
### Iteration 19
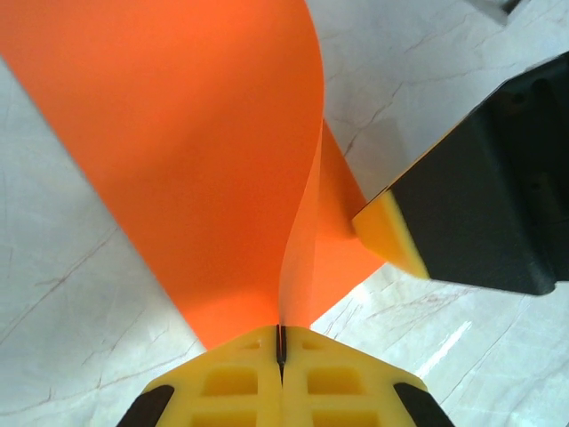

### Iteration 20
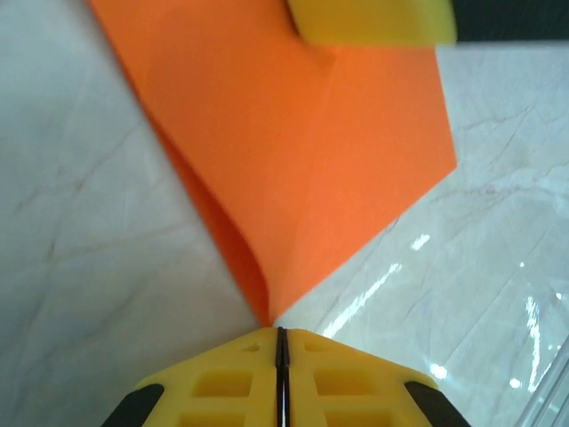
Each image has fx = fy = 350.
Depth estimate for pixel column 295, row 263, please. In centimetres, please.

9.4

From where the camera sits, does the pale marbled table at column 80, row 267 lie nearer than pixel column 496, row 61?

Yes

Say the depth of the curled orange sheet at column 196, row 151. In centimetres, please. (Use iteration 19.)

13.3

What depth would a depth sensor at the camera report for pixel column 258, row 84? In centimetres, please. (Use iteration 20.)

8.1

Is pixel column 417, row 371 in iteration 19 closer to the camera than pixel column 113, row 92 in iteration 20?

No

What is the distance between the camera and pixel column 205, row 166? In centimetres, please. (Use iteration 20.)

7.6

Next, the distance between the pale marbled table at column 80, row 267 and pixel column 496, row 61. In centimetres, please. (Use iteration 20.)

15.8

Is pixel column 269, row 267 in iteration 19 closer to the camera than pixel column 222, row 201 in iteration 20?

No

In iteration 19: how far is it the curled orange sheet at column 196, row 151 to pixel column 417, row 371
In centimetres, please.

15.3

